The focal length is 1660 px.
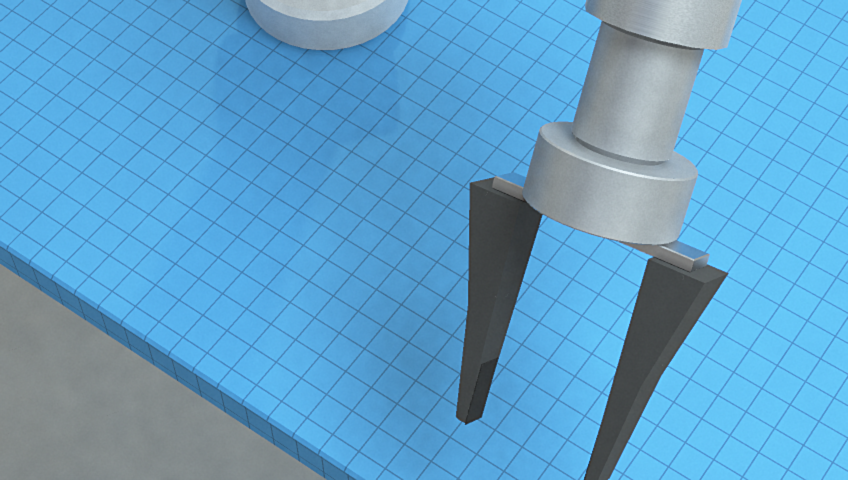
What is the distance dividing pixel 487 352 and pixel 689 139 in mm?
282

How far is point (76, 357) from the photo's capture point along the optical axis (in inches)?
77.01

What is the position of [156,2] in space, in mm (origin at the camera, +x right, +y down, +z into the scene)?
(-167, -148, 1032)

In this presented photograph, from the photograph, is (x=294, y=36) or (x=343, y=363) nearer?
(x=343, y=363)

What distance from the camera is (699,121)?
0.977 meters

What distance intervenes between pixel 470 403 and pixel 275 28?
34.2cm

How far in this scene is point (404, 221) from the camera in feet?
3.082

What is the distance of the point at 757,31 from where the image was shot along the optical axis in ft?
3.330

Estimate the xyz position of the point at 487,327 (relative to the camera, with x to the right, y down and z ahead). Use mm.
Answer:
(28, 39, 735)

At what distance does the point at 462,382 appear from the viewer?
2.454 ft

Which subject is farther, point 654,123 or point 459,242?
point 459,242

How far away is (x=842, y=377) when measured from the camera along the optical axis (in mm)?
882

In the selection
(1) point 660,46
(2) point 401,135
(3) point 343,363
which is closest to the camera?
(1) point 660,46

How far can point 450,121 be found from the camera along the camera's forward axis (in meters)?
0.979

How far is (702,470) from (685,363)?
0.063 m

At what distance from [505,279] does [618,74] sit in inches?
4.42

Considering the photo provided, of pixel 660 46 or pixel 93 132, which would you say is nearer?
pixel 660 46

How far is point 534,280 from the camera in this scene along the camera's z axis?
91.7 centimetres

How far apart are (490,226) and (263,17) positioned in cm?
33.2

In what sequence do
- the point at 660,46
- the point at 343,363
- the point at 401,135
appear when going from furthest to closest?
the point at 401,135 > the point at 343,363 > the point at 660,46

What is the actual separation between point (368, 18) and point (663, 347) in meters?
0.376

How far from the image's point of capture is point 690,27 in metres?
0.652

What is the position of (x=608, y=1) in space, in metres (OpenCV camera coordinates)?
(0.073, -0.095, 0.660)
